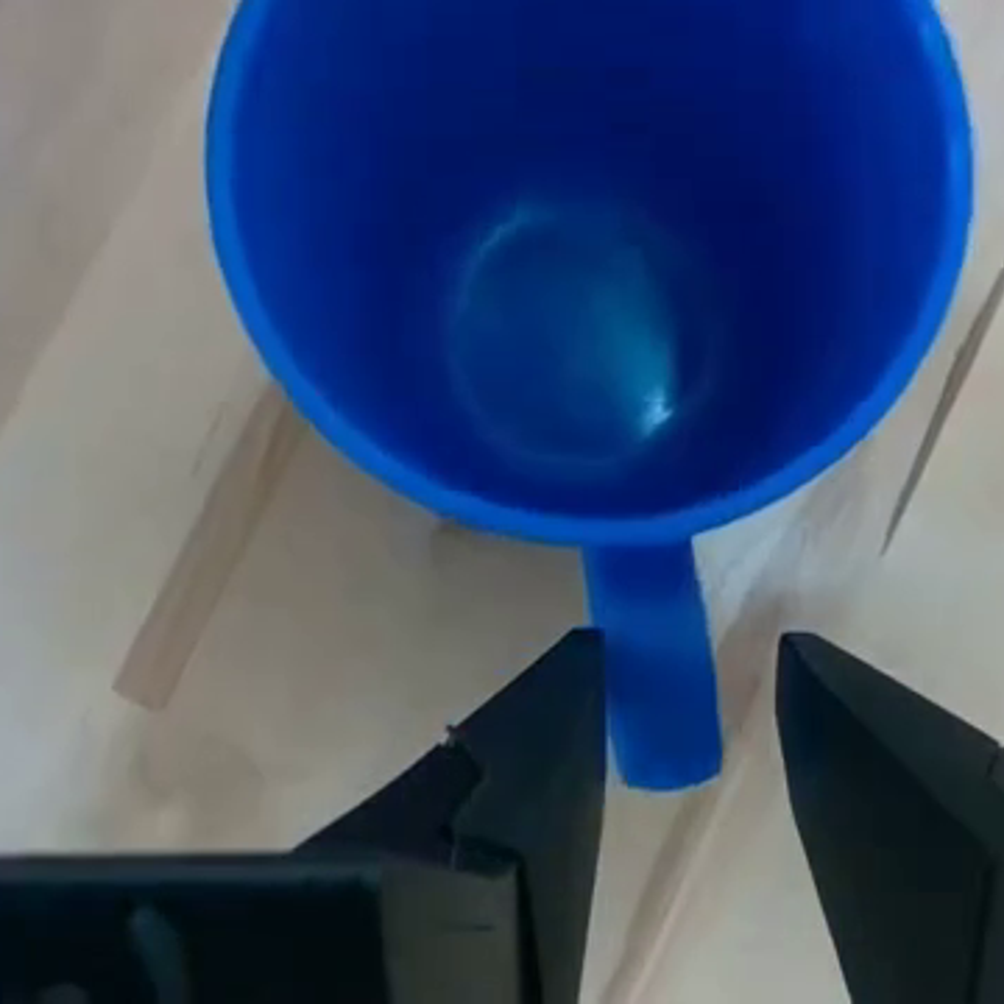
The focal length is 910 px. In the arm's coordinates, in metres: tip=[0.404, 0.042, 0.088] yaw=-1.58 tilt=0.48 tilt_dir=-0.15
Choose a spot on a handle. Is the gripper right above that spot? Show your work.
Handle: pixel (645, 598)
Going straight down, the gripper lands at: (692, 667)
Offset right in the image ≈ -0.006 m
Offset up in the image ≈ 0.008 m
Image right, in the arm's axes = (cos(yaw), sin(yaw)) = (cos(-1.58), sin(-1.58)) = (-0.009, -1.000)
Image up, in the arm's axes = (-sin(yaw), cos(yaw)) = (1.000, -0.009)
Move = offset right × image right + offset up × image up = -0.006 × (-0.009, -1.000) + 0.008 × (1.000, -0.009) = (0.008, 0.006) m
New position = tip + move = (0.404, 0.042) + (0.008, 0.006) = (0.412, 0.048) m
Length of the move = √(0.008² + 0.006²) = 0.010 m
Lined up (within 0.02 m)? 0.010 < 0.02, so yes
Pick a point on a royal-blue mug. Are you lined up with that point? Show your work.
Royal-blue mug: pixel (589, 213)
Going straight down, the gripper lands at: (692, 667)
Offset right in the image ≈ -0.010 m
Offset up in the image ≈ 0.088 m
Image right, in the arm's axes = (cos(yaw), sin(yaw)) = (cos(-1.58), sin(-1.58)) = (-0.009, -1.000)
Image up, in the arm's axes = (-sin(yaw), cos(yaw)) = (1.000, -0.009)
Move = offset right × image right + offset up × image up = -0.010 × (-0.009, -1.000) + 0.088 × (1.000, -0.009) = (0.088, 0.009) m
New position = tip + move = (0.404, 0.042) + (0.088, 0.009) = (0.492, 0.051) m
Length of the move = √(0.088² + 0.009²) = 0.088 m
Lined up (within 0.02 m)? 0.088 ≥ 0.02, so no
